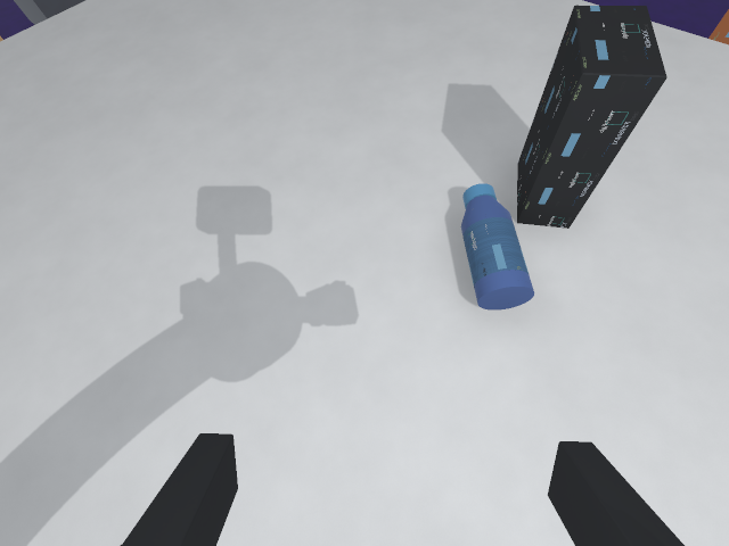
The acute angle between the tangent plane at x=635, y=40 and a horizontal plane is 0°.
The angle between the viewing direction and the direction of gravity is 30°.
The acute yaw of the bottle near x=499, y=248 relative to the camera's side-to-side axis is 87°.
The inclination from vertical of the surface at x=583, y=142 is 0°.
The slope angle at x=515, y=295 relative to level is 90°.
